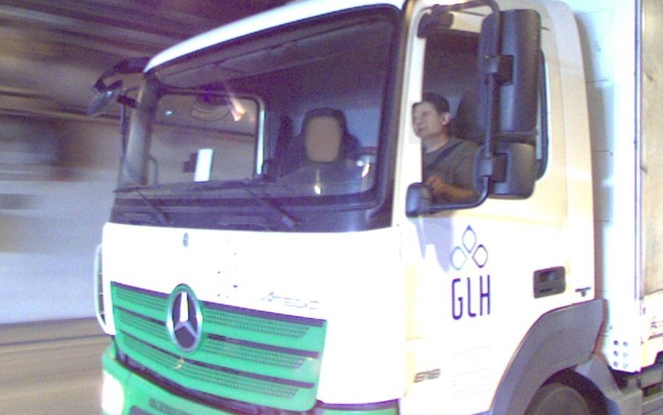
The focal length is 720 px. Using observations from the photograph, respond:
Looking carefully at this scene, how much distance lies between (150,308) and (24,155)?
6317 mm

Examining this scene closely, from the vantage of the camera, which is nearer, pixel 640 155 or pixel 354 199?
pixel 354 199

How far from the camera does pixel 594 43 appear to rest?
13.0ft

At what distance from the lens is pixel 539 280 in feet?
10.7

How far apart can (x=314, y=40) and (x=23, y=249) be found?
7.46 metres

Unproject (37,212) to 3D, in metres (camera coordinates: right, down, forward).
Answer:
(-4.09, 0.07, 9.58)

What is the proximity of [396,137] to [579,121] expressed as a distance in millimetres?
1347

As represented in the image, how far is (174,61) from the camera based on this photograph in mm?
4280

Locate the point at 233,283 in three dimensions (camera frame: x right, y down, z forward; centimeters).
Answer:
(-47, 35, 339)

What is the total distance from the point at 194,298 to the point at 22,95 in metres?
6.86

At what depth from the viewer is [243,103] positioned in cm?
486

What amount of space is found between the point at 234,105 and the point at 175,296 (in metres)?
1.44

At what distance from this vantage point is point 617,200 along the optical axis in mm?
3902

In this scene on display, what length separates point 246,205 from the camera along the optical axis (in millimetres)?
3406

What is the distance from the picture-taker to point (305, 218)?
3.05m

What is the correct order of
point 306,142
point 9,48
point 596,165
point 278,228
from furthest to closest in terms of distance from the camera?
point 9,48, point 306,142, point 596,165, point 278,228

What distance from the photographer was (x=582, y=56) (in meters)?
3.61

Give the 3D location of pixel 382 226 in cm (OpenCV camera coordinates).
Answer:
(19, 7, 281)

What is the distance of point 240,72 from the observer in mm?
3964

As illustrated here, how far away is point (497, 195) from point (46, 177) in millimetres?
8134

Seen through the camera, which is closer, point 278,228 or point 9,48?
point 278,228

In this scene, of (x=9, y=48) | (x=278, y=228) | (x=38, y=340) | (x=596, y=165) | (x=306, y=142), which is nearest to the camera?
(x=278, y=228)

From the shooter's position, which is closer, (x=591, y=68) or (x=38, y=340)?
(x=591, y=68)
